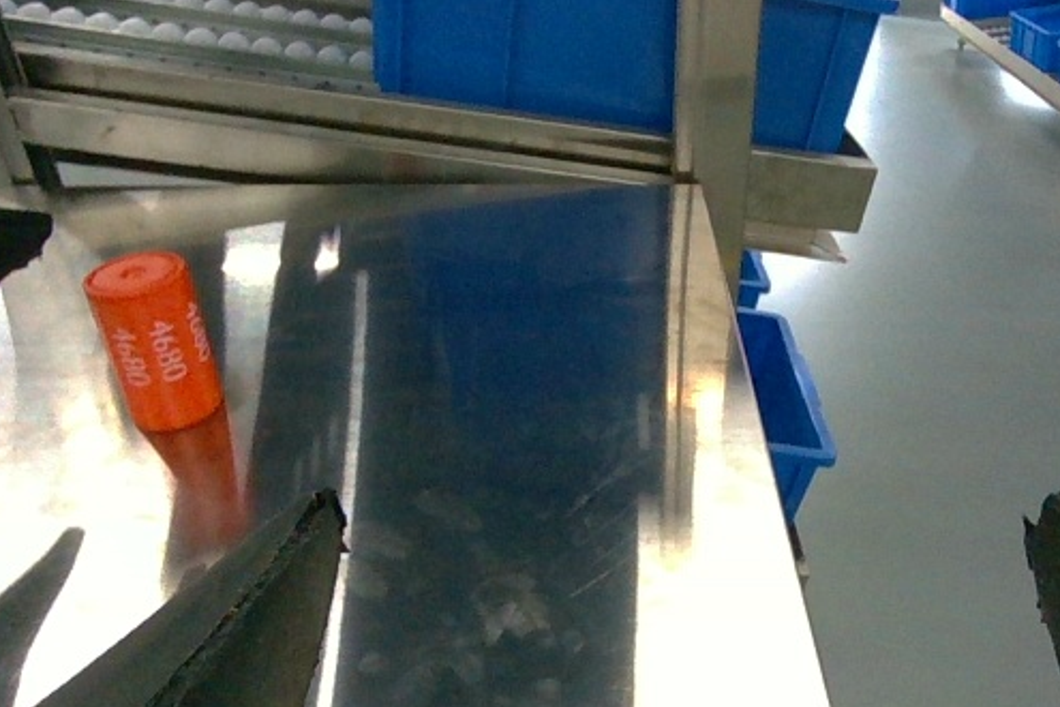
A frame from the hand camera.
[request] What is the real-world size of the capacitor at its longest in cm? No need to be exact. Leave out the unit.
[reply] 10
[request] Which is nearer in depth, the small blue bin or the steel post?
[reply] steel post
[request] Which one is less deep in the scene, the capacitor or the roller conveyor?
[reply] capacitor
